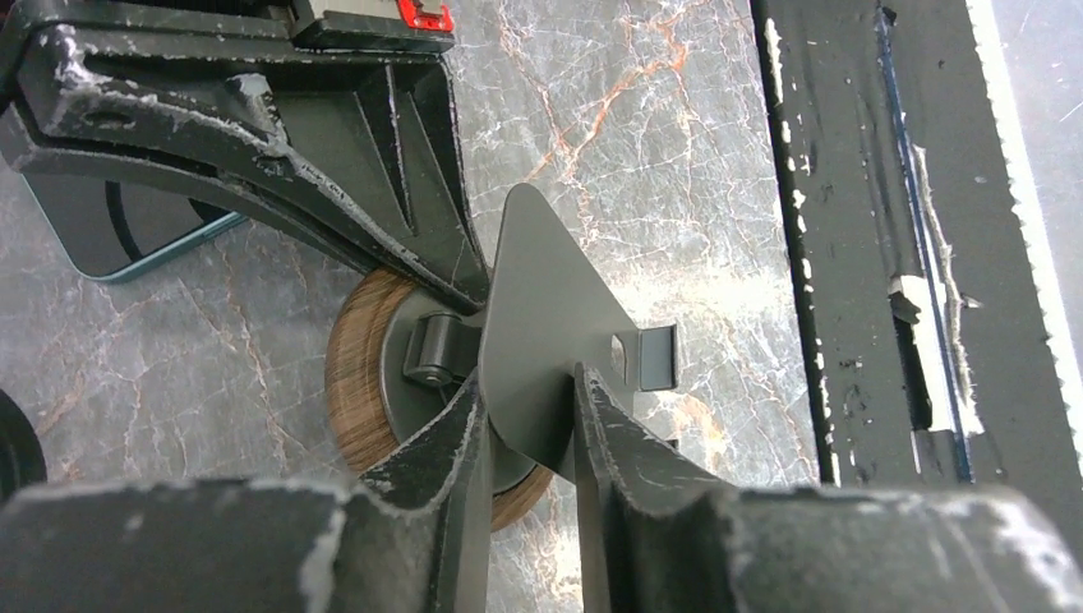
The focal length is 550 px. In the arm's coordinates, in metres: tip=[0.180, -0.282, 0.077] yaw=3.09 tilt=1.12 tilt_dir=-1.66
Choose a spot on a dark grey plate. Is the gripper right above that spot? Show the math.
Dark grey plate: at (549, 319)
Spot straight below the gripper: (530, 397)
Gap right in the image: about 0.001 m
Gap up in the image: about 0.013 m
Image right, in the arm's axes = (cos(yaw), sin(yaw)) = (cos(3.09), sin(3.09)) = (-0.999, 0.052)
Image up, in the arm's axes = (-sin(yaw), cos(yaw)) = (-0.052, -0.999)
Move = gap right * image right + gap up * image up = 0.001 * (-0.999, 0.052) + 0.013 * (-0.052, -0.999) = (-0.002, -0.013) m
Goal = tip + move = (0.180, -0.282) + (-0.002, -0.013) = (0.178, -0.295) m
Length of the move = sqrt((-0.002)^2 + (-0.013)^2) = 0.013 m
Lined up (within 0.02 m)? 0.013 < 0.02, so yes
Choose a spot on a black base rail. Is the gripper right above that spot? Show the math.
Black base rail: at (869, 256)
Spot straight below the gripper: (530, 397)
Gap right in the image: about 0.155 m
Gap up in the image: about 0.064 m
Image right, in the arm's axes = (cos(yaw), sin(yaw)) = (cos(3.09), sin(3.09)) = (-0.999, 0.052)
Image up, in the arm's axes = (-sin(yaw), cos(yaw)) = (-0.052, -0.999)
Move = gap right * image right + gap up * image up = 0.155 * (-0.999, 0.052) + 0.064 * (-0.052, -0.999) = (-0.158, -0.056) m
Goal = tip + move = (0.180, -0.282) + (-0.158, -0.056) = (0.022, -0.338) m
Length of the move = sqrt((-0.158)^2 + (-0.056)^2) = 0.168 m
Lined up (within 0.02 m)? 0.168 >= 0.02, so no
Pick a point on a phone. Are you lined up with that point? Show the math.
Phone: at (127, 230)
Spot straight below the gripper: (530, 397)
Gap right in the image: about -0.153 m
Gap up in the image: about 0.062 m
Image right, in the arm's axes = (cos(yaw), sin(yaw)) = (cos(3.09), sin(3.09)) = (-0.999, 0.052)
Image up, in the arm's axes = (-sin(yaw), cos(yaw)) = (-0.052, -0.999)
Move = gap right * image right + gap up * image up = -0.153 * (-0.999, 0.052) + 0.062 * (-0.052, -0.999) = (0.150, -0.070) m
Goal = tip + move = (0.180, -0.282) + (0.150, -0.070) = (0.330, -0.352) m
Length of the move = sqrt(0.150^2 + (-0.070)^2) = 0.166 m
Lined up (within 0.02 m)? 0.166 >= 0.02, so no
